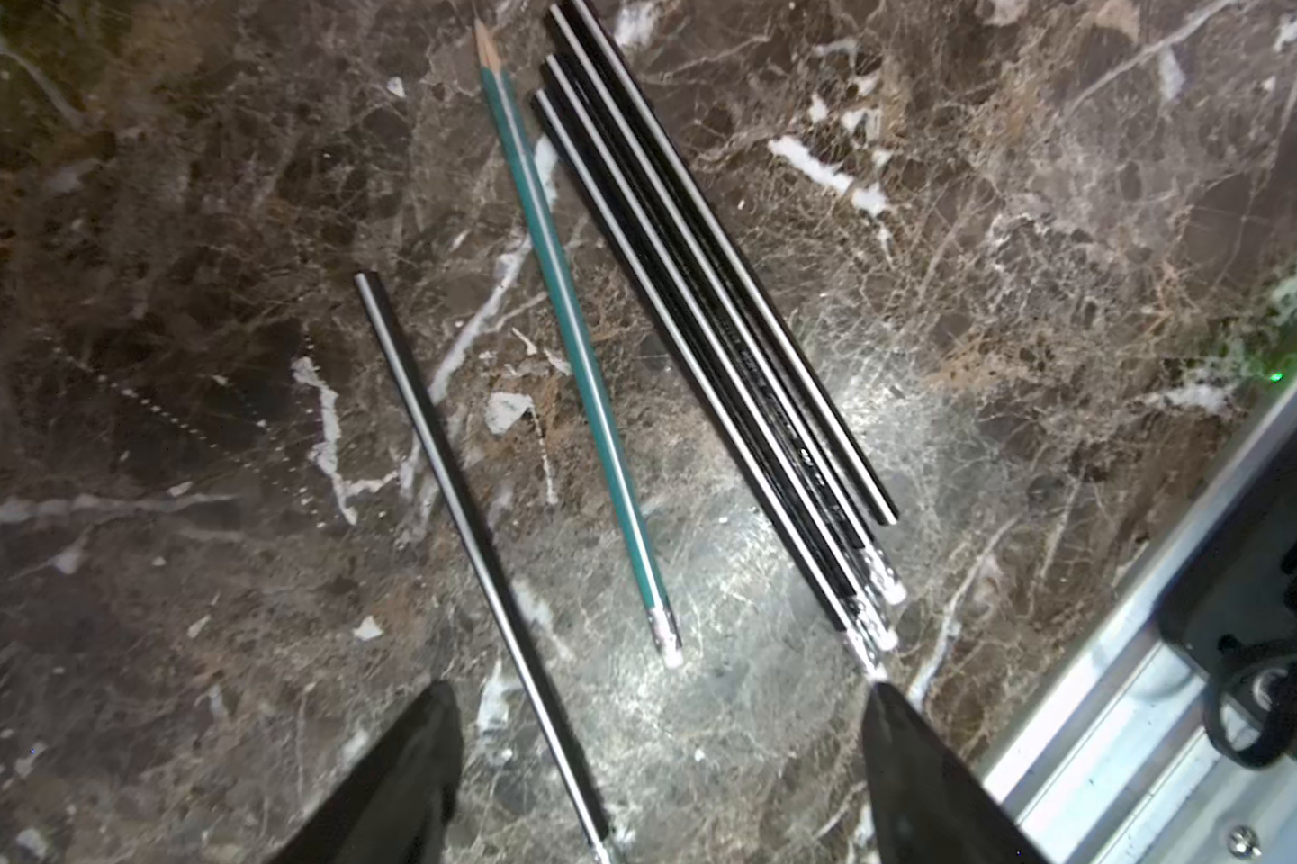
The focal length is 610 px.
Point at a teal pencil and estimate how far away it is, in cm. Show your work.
Location: (501, 94)
Endpoints: (477, 20), (677, 666)
Span in pixels = √((677 - 477)² + (666 - 20)²) = 676 px
Physical span ≈ 18.2 cm
Distance = focal length × physical span / span in pixels = 610 × 18.2 / 676 = 16.4 cm
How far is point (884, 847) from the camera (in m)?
0.087
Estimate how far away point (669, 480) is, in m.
0.181
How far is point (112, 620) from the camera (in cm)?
17.2
